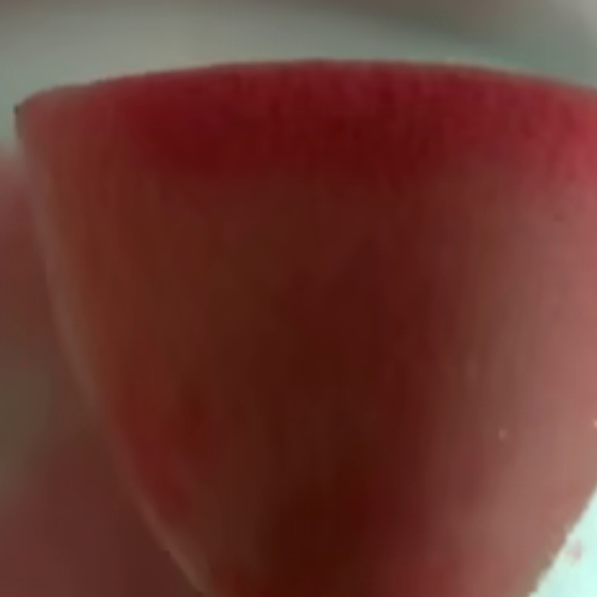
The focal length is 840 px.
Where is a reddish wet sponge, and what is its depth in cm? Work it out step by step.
Location: (384, 253)
Edges: (211, 592), (421, 66)
Span in pixels = sqrt((421 - 211)**2 + (592 - 66)**2) = 566 px
Real span ~ 5.4 cm
Distance = focal length * real span / span in pixels = 840 * 5.4 / 566 = 8.0 cm
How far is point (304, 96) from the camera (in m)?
0.071
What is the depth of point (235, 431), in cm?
7.8
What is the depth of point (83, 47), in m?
0.084
